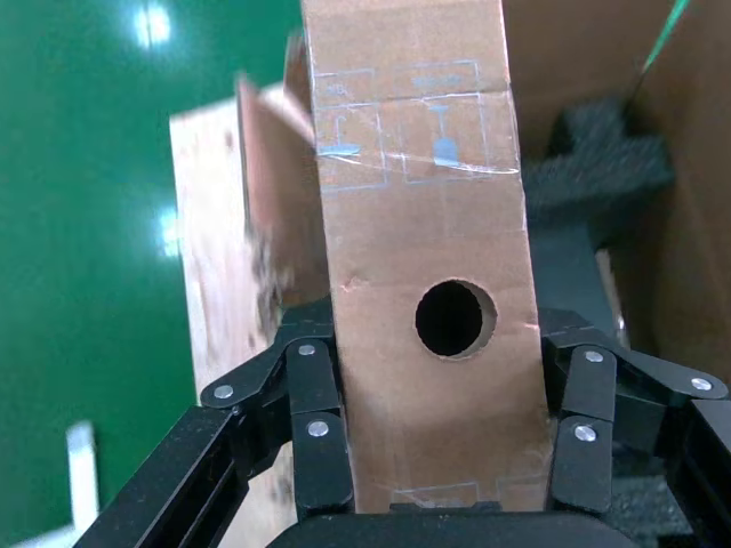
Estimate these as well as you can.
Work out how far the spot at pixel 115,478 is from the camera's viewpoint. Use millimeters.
Around 524 millimeters
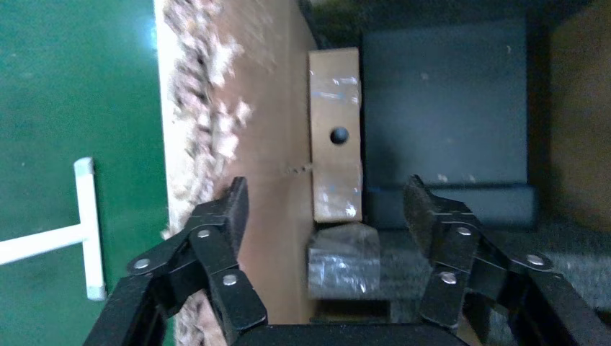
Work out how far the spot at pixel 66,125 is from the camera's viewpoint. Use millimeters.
Around 381 millimeters
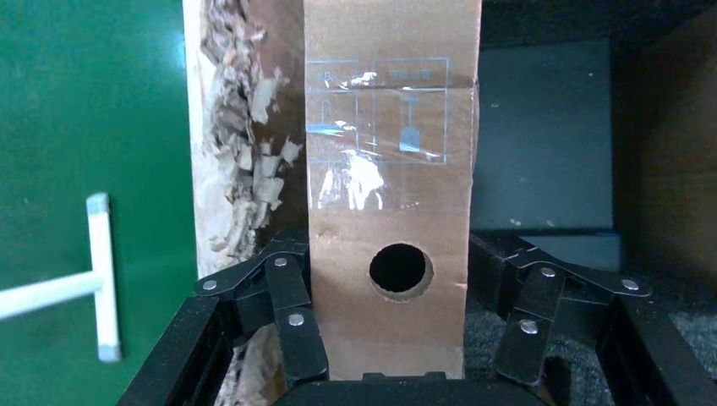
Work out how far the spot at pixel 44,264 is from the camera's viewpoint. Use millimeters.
Around 411 millimeters
